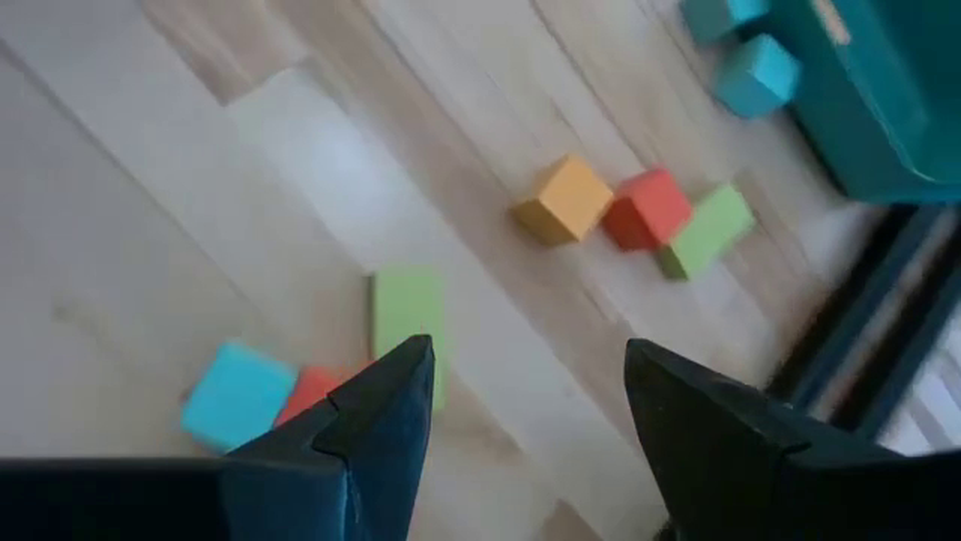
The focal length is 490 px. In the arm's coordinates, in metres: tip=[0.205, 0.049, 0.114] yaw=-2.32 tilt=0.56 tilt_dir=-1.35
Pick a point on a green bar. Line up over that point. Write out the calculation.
Green bar: pixel (406, 319)
Spot straight below the gripper: (422, 337)
Gap right in the picture ≈ -0.009 m
Gap up in the picture ≈ 0.010 m
Picture right, in the arm's axes = (cos(yaw), sin(yaw)) = (cos(-2.32), sin(-2.32)) = (-0.681, -0.732)
Picture up, in the arm's axes = (-sin(yaw), cos(yaw)) = (0.732, -0.681)
Move = gap right · picture right + gap up · picture up = -0.009 · (-0.681, -0.732) + 0.010 · (0.732, -0.681) = (0.013, 0.000) m
Target = tip + move = (0.205, 0.049) + (0.013, 0.000) = (0.218, 0.049) m
Length of the move = √(0.013² + 0.000²) = 0.013 m
Lined up before the move (within 0.02 m)? 0.013 < 0.02, so yes
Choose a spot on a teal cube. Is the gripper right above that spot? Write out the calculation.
Teal cube: pixel (230, 394)
Spot straight below the gripper: (422, 337)
Gap right in the picture ≈ -0.075 m
Gap up in the picture ≈ -0.018 m
Picture right, in the arm's axes = (cos(yaw), sin(yaw)) = (cos(-2.32), sin(-2.32)) = (-0.681, -0.732)
Picture up, in the arm's axes = (-sin(yaw), cos(yaw)) = (0.732, -0.681)
Move = gap right · picture right + gap up · picture up = -0.075 · (-0.681, -0.732) + (-0.018) · (0.732, -0.681) = (0.038, 0.067) m
Target = tip + move = (0.205, 0.049) + (0.038, 0.067) = (0.243, 0.116) m
Length of the move = √(0.038² + 0.067²) = 0.077 m
Lined up (within 0.02 m)? 0.077 ≥ 0.02, so no
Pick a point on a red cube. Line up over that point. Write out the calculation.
Red cube: pixel (646, 209)
Spot straight below the gripper: (422, 337)
Gap right in the picture ≈ 0.102 m
Gap up in the picture ≈ 0.062 m
Picture right, in the arm's axes = (cos(yaw), sin(yaw)) = (cos(-2.32), sin(-2.32)) = (-0.681, -0.732)
Picture up, in the arm's axes = (-sin(yaw), cos(yaw)) = (0.732, -0.681)
Move = gap right · picture right + gap up · picture up = 0.102 · (-0.681, -0.732) + 0.062 · (0.732, -0.681) = (-0.024, -0.117) m
Target = tip + move = (0.205, 0.049) + (-0.024, -0.117) = (0.181, -0.068) m
Length of the move = √((-0.024)² + (-0.117)²) = 0.119 m
Lined up before the move (within 0.02 m)? 0.119 ≥ 0.02, so no
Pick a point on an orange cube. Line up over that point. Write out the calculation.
Orange cube: pixel (566, 199)
Spot straight below the gripper: (422, 337)
Gap right in the picture ≈ 0.060 m
Gap up in the picture ≈ 0.064 m
Picture right, in the arm's axes = (cos(yaw), sin(yaw)) = (cos(-2.32), sin(-2.32)) = (-0.681, -0.732)
Picture up, in the arm's axes = (-sin(yaw), cos(yaw)) = (0.732, -0.681)
Move = gap right · picture right + gap up · picture up = 0.060 · (-0.681, -0.732) + 0.064 · (0.732, -0.681) = (0.006, -0.088) m
Target = tip + move = (0.205, 0.049) + (0.006, -0.088) = (0.211, -0.039) m
Length of the move = √(0.006² + (-0.088)²) = 0.088 m
Lined up before the move (within 0.02 m)? 0.088 ≥ 0.02, so no
